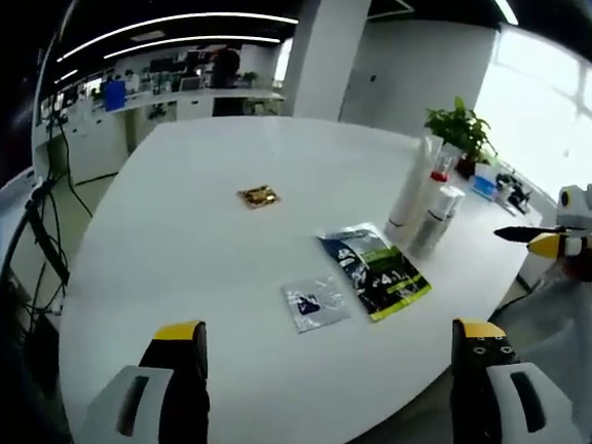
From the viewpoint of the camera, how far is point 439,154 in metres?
0.272

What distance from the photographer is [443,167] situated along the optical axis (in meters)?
0.282

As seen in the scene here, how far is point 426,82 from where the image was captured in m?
1.916

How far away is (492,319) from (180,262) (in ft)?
1.545

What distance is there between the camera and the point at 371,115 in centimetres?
282.6

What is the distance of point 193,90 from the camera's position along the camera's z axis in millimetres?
2269

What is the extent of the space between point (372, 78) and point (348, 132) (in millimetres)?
2445

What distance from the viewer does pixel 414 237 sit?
30.7 centimetres

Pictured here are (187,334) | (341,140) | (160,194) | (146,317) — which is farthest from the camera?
(341,140)

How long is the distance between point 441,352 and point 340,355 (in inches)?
5.05

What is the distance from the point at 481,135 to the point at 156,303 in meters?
1.252

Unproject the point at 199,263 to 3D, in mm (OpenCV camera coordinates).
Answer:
(-123, 51, 254)

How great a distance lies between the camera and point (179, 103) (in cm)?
172.3

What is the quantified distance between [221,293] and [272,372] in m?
0.104

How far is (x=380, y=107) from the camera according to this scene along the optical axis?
104.07 inches

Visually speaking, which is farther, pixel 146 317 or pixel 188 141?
pixel 188 141

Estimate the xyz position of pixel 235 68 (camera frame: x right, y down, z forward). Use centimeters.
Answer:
(-113.5, -265.8, 299.5)

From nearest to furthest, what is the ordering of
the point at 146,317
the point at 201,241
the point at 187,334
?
1. the point at 187,334
2. the point at 146,317
3. the point at 201,241

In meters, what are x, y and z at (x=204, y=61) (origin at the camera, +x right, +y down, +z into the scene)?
(-1.942, -3.166, 3.150)

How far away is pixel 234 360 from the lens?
0.551ft

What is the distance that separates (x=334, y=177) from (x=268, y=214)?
227 mm

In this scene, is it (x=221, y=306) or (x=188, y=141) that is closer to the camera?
(x=221, y=306)

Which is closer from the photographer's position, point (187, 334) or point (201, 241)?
point (187, 334)
